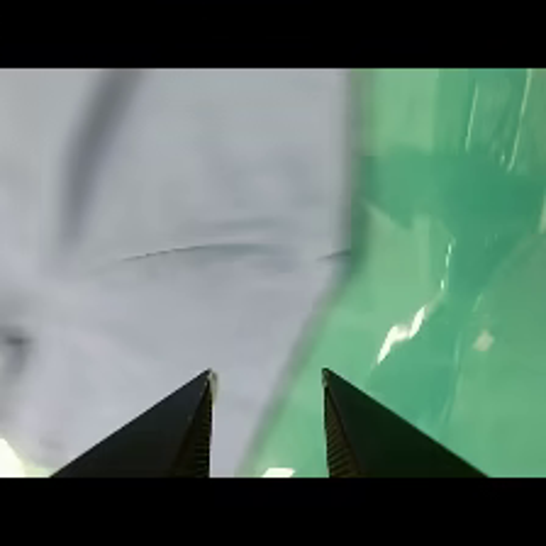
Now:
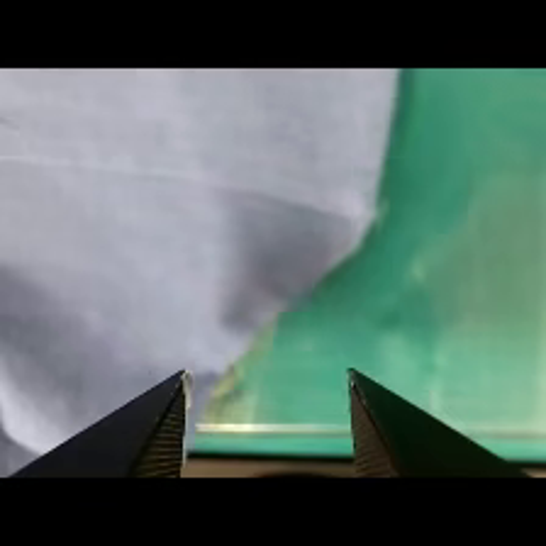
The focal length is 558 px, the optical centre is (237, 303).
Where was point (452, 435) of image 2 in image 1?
on the gripper
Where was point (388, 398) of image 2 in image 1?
on the gripper
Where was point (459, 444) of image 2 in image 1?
on the gripper
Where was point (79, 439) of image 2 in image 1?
on the gripper
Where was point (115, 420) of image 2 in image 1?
on the gripper
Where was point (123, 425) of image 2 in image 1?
on the gripper
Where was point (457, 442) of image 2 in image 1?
on the gripper
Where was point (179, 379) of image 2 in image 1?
on the gripper
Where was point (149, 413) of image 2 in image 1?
on the gripper
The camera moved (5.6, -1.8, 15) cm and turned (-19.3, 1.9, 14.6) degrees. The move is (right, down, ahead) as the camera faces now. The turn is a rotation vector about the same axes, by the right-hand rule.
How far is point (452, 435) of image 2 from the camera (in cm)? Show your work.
Same point in image 1: it moves with the camera, so can't triangulate
Depth ~ 12.5 cm
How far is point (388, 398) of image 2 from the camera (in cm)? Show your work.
Same point in image 1: it moves with the camera, so can't triangulate
Depth ~ 14.8 cm
